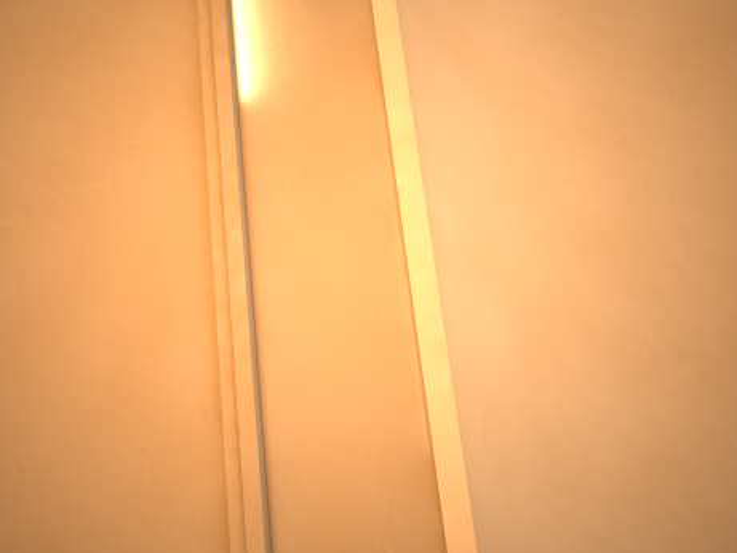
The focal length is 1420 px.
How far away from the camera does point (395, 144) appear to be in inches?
62.9

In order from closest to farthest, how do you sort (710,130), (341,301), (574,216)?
1. (341,301)
2. (574,216)
3. (710,130)

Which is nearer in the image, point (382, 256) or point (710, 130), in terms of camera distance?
point (382, 256)

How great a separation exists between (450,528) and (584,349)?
0.37 metres

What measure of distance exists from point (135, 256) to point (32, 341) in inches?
6.2

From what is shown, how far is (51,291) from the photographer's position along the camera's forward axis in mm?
1687

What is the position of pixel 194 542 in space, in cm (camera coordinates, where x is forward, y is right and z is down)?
(148, -18, 28)

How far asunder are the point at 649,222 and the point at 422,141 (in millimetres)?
362

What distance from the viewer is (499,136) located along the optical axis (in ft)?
5.77

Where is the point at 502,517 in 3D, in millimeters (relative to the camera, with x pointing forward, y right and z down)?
(1439, 135, 242)

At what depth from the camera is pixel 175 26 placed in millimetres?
1809

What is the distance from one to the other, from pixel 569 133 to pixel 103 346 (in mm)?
658

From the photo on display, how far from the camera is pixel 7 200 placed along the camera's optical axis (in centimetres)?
177

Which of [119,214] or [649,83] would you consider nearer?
[119,214]

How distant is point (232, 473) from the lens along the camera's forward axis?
149cm

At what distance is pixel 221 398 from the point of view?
1531 mm

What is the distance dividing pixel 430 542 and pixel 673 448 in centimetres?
39

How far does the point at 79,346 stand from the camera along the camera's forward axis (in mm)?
1641

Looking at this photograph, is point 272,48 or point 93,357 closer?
point 93,357

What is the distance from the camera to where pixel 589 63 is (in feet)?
6.27

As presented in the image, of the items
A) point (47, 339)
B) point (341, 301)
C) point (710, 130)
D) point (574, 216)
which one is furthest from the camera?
point (710, 130)

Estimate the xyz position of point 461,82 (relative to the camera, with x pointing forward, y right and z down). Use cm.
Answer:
(175, 11, -24)

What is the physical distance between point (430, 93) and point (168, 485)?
549 mm
